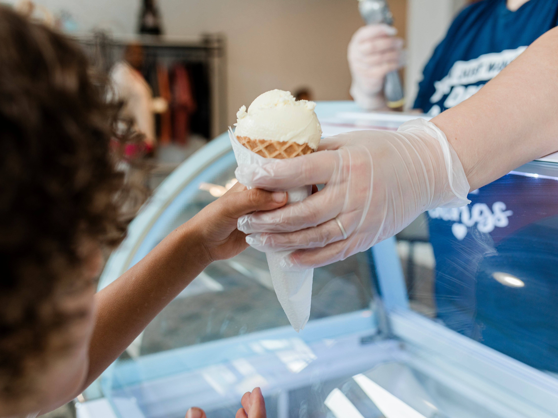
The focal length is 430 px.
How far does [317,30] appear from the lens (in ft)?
20.6

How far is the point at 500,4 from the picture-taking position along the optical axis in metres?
1.40

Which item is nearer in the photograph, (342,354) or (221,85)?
(342,354)

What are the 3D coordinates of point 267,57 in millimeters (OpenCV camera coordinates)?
(-165, -2119, 6025)

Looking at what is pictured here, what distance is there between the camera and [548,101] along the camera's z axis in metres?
0.73

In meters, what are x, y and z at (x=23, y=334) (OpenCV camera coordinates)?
(-0.27, 0.13, 0.44)

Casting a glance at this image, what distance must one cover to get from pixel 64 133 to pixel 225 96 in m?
5.52

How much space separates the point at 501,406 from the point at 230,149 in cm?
97

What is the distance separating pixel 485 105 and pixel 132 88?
404 cm

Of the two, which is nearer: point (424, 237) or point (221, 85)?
point (424, 237)

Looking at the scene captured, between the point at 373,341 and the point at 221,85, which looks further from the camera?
the point at 221,85

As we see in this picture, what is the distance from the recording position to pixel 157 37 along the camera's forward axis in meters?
5.03

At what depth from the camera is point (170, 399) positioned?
101 centimetres

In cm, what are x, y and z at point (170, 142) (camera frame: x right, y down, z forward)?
(-138, -85, 547)

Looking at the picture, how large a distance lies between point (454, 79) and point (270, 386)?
1.09 metres

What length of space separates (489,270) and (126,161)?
0.66m

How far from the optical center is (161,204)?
1.38m

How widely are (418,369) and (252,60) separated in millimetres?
5601

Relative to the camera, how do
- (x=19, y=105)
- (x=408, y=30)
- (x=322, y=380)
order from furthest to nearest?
1. (x=408, y=30)
2. (x=322, y=380)
3. (x=19, y=105)

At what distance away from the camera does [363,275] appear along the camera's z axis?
1235mm

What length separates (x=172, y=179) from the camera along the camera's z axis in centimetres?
142

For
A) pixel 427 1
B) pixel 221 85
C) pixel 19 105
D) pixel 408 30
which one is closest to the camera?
pixel 19 105

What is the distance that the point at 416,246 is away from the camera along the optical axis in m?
1.10
